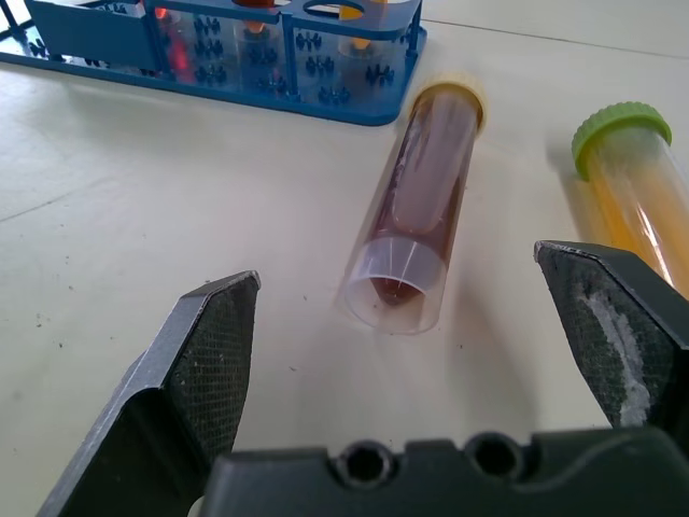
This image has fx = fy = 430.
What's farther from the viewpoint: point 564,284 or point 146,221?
Point 146,221 lies farther out.
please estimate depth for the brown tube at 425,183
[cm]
Close to 14.2 cm.
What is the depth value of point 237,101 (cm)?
The depth is 20.7 cm.
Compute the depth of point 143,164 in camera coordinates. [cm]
Maybe 16.6 cm.
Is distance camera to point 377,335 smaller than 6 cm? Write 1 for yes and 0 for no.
0
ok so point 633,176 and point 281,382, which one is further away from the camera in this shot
Point 633,176 is more distant.
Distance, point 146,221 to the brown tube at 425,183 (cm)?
Around 9.6 cm, point to point.
